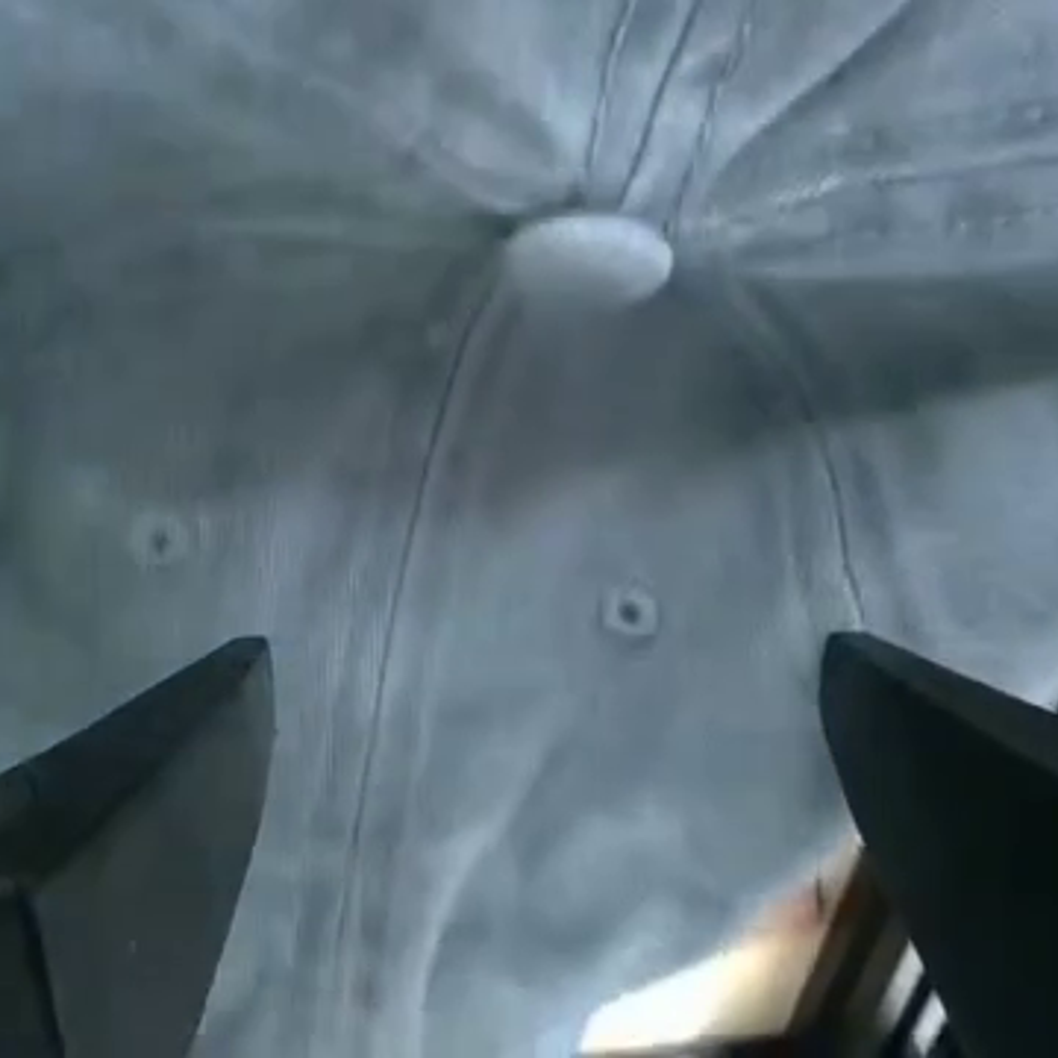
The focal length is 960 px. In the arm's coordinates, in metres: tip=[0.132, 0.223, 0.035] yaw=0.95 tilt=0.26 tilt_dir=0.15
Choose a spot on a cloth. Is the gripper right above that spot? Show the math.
Cloth: at (536, 351)
Going straight down, the gripper lands at: (522, 555)
Offset right in the image ≈ 0.001 m
Offset up in the image ≈ 0.029 m
Image right, in the arm's axes = (cos(yaw), sin(yaw)) = (cos(0.95), sin(0.95)) = (0.582, 0.813)
Image up, in the arm's axes = (-sin(yaw), cos(yaw)) = (-0.813, 0.582)
Move = offset right · image right + offset up · image up = 0.001 · (0.582, 0.813) + 0.029 · (-0.813, 0.582) = (-0.023, 0.018) m
Goal = tip + move = (0.132, 0.223) + (-0.023, 0.018) = (0.109, 0.241) m
Distance to move = √((-0.023)² + 0.018²) = 0.029 m
Lined up (within 0.02 m)? 0.029 ≥ 0.02, so no
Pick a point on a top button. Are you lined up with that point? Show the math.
Top button: at (589, 260)
Going straight down, the gripper lands at: (522, 555)
Offset right in the image ≈ 0.006 m
Offset up in the image ≈ 0.041 m
Image right, in the arm's axes = (cos(yaw), sin(yaw)) = (cos(0.95), sin(0.95)) = (0.582, 0.813)
Image up, in the arm's axes = (-sin(yaw), cos(yaw)) = (-0.813, 0.582)
Move = offset right · image right + offset up · image up = 0.006 · (0.582, 0.813) + 0.041 · (-0.813, 0.582) = (-0.030, 0.029) m
Goal = tip + move = (0.132, 0.223) + (-0.030, 0.029) = (0.102, 0.252) m
Distance to move = √((-0.030)² + 0.029²) = 0.042 m
Lined up (within 0.02 m)? 0.042 ≥ 0.02, so no
